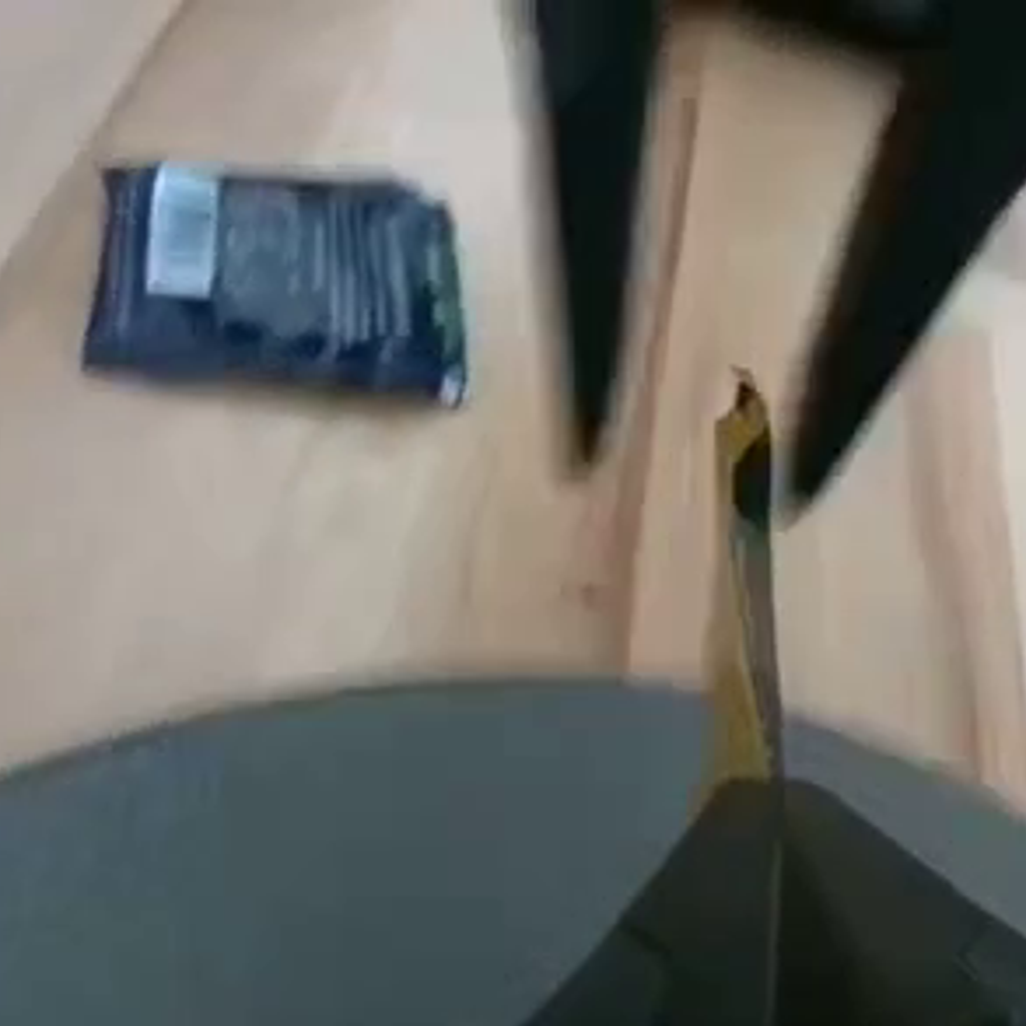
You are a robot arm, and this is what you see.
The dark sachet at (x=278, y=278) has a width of 7.2 cm.
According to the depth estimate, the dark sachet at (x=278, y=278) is 23.6 cm from the camera.
